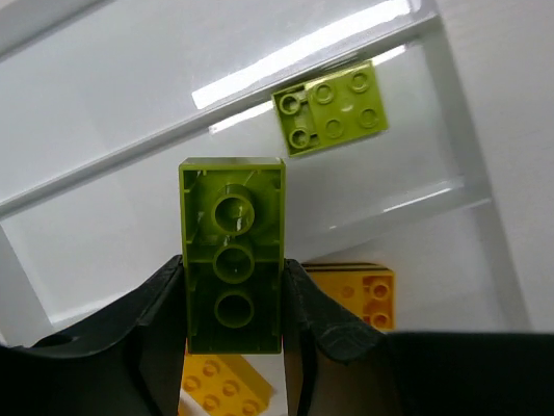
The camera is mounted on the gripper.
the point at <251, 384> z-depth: 0.229 metres
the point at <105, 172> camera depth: 0.227 metres
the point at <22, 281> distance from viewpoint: 0.242 metres
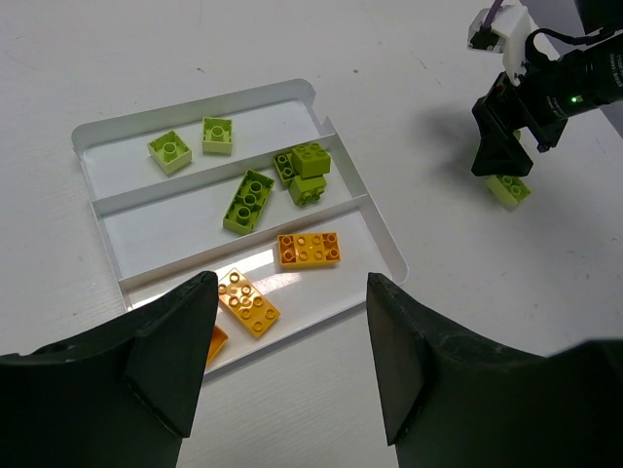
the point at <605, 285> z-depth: 0.493 metres
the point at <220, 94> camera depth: 0.456 metres
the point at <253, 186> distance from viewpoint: 0.407 metres
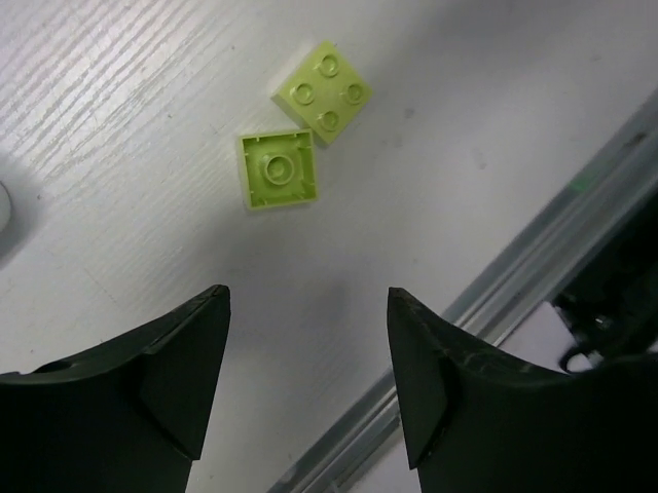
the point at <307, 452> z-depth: 0.246 metres
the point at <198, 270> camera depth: 0.197 metres
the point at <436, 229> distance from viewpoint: 0.231 metres
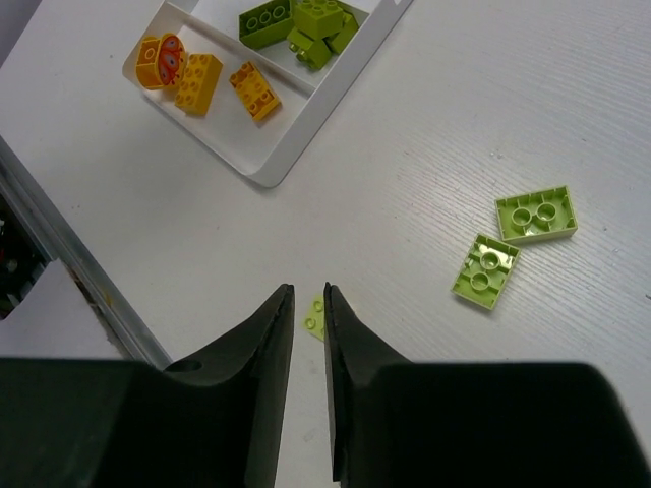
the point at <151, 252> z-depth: 0.446 metres
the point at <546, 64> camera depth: 0.313 metres
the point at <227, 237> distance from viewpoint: 0.406 metres
